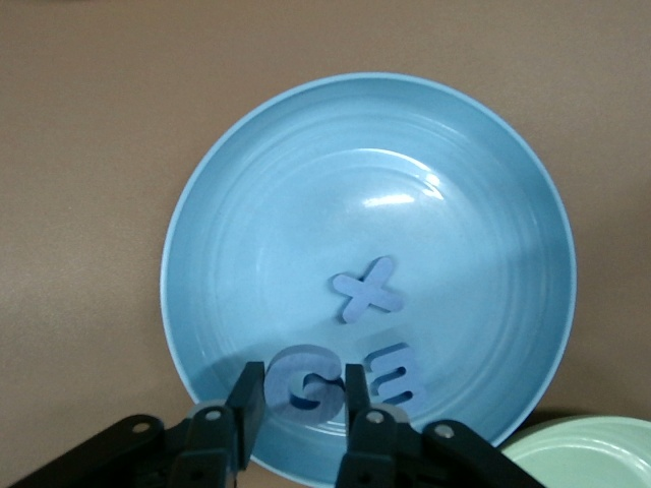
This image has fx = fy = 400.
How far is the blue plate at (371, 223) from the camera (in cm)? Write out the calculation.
Real span ~ 19.6 cm
Edges: (164, 321), (568, 222)
Apparent span = sqrt((568 - 164)**2 + (321 - 222)**2) = 416 px
Depth = focal length * real span / apparent span = 400 * 19.6 / 416 = 18.8 cm
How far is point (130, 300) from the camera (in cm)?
19.7
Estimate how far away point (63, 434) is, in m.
0.196
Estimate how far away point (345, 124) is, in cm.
19.4
